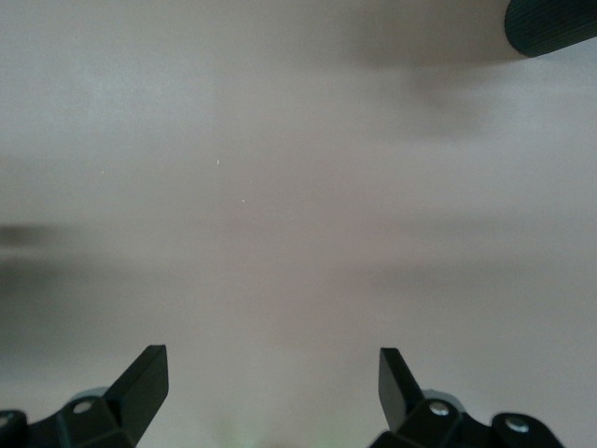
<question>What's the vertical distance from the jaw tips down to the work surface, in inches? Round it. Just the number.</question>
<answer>16</answer>
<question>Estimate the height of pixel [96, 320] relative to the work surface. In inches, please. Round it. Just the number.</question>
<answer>0</answer>
